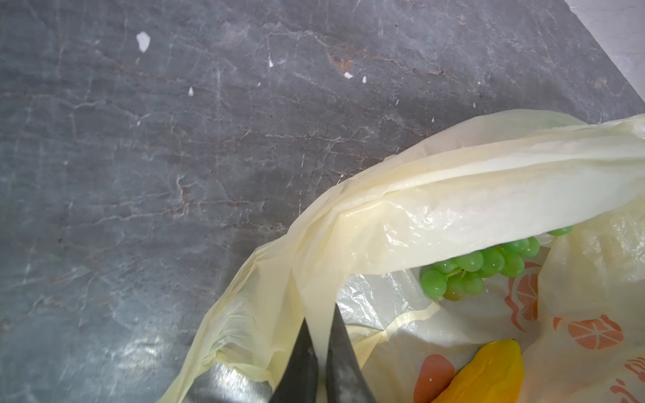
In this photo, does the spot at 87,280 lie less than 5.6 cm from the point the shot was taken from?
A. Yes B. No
B

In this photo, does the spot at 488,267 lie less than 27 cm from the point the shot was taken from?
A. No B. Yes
B

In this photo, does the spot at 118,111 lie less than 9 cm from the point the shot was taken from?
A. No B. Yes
A

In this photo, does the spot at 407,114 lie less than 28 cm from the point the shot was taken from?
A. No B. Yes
B

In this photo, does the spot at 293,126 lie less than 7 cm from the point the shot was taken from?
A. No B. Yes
A

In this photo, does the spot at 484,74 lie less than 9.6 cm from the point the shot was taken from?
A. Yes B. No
B

